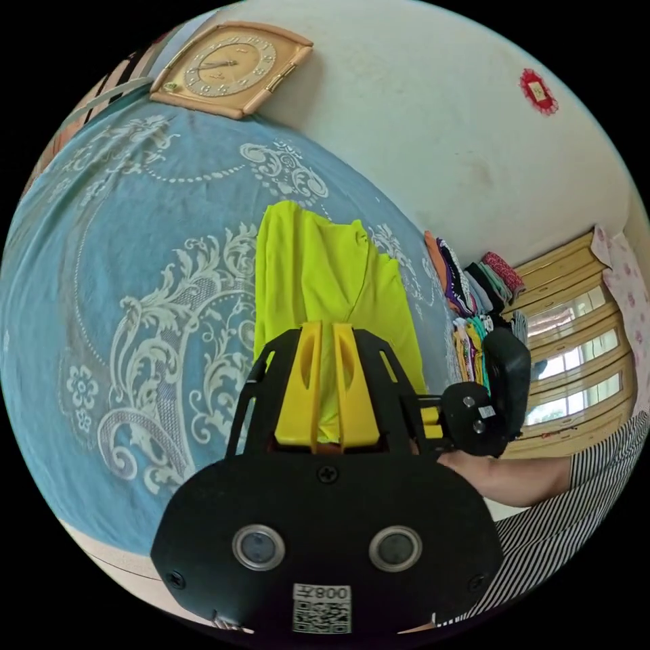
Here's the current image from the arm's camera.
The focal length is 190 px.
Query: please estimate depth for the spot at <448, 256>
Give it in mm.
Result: about 912 millimetres
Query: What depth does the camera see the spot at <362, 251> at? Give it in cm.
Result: about 33.4 centimetres
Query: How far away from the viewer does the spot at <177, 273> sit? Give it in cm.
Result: about 18.0 centimetres
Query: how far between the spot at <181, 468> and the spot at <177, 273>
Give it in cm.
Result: about 21.6 centimetres
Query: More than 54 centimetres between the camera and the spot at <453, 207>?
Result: yes
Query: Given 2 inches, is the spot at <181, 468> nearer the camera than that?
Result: no
